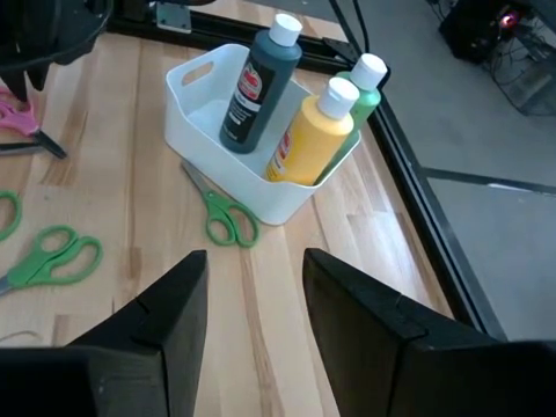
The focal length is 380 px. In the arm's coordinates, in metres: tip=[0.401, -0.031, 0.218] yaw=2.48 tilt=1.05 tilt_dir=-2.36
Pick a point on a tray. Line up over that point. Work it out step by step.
Tray: at (232, 175)
Going straight down, the gripper lands: below the picture
Offset right in the picture ≈ 0.038 m
Offset up in the picture ≈ 0.220 m
Picture right, in the arm's axes = (cos(yaw), sin(yaw)) = (cos(2.48), sin(2.48)) = (-0.789, 0.614)
Picture up, in the arm's axes = (-sin(yaw), cos(yaw)) = (-0.614, -0.789)
Move = offset right · picture right + offset up · picture up = 0.038 · (-0.789, 0.614) + 0.220 · (-0.614, -0.789) = (-0.165, -0.150) m
Target = tip + move = (0.401, -0.031) + (-0.165, -0.150) = (0.236, -0.181) m
Length of the move = √((-0.165)² + (-0.150)²) = 0.223 m
Lined up already (within 0.02 m)? 0.223 ≥ 0.02, so no
